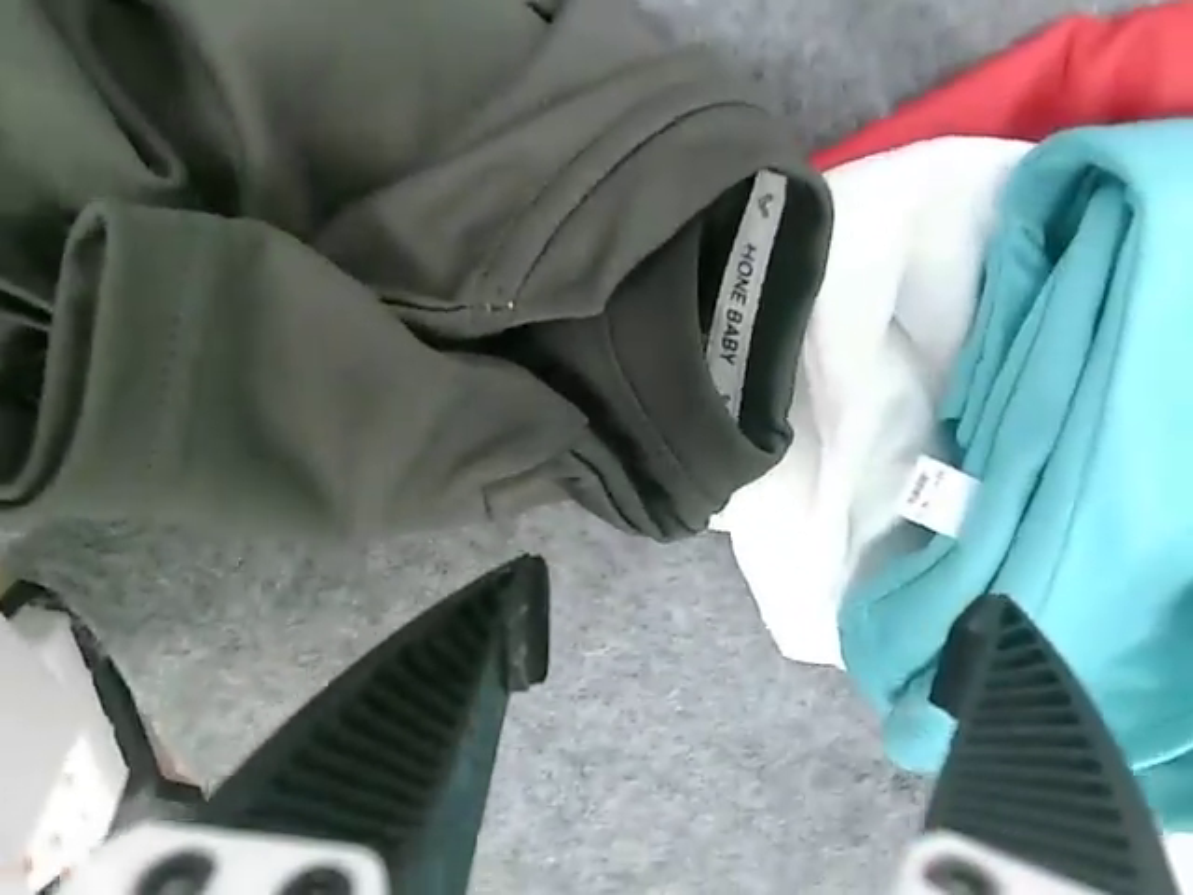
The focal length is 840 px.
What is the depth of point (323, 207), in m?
0.183
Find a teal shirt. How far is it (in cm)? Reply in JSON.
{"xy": [1070, 411], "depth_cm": 16.1}
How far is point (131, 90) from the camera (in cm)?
16.8
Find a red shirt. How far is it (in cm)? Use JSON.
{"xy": [1007, 84], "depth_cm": 20.0}
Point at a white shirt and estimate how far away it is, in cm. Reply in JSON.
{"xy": [869, 371], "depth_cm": 18.8}
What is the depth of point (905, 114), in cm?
20.1
